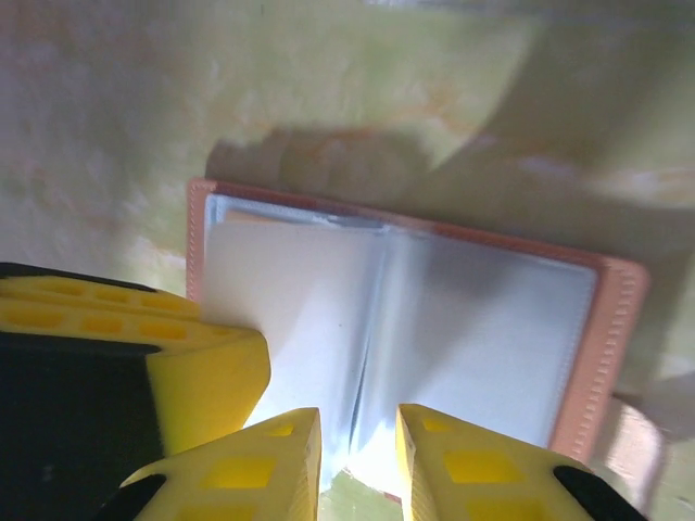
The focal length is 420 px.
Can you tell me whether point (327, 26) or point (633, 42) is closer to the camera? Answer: Point (633, 42).
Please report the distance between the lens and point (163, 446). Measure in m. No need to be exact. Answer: Approx. 0.08 m.
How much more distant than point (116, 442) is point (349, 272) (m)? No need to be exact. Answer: Approx. 0.05 m.
